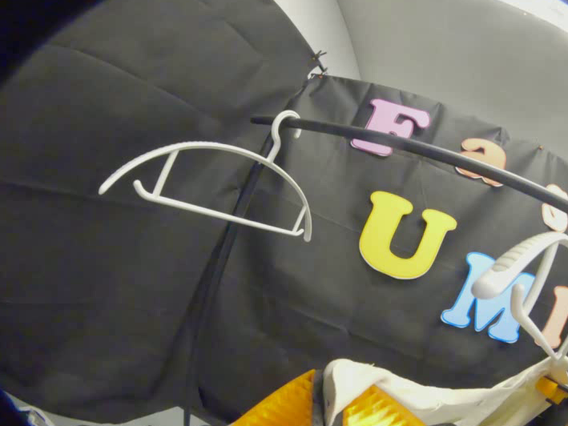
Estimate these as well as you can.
range to the spot at [518, 336]: 0.523 m
depth reading for the spot at [262, 294]: 0.901 m
the spot at [160, 97] observed depth: 0.678 m
sensor-to-spot at [441, 88] distance: 1.930 m
